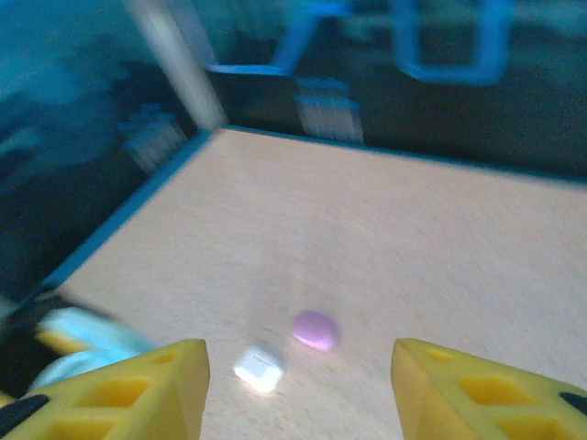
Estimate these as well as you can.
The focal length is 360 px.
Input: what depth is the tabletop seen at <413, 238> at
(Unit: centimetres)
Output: Approx. 53.4 cm.
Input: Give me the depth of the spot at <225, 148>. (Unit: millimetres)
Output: Approx. 860 mm.
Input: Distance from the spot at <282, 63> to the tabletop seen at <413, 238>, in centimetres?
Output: Approx. 42.1 cm.
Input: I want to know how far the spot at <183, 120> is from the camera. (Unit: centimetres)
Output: Approx. 92.2 cm.
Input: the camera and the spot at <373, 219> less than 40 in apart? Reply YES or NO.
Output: YES.
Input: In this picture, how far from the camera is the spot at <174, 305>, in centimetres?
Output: Approx. 58.6 cm.
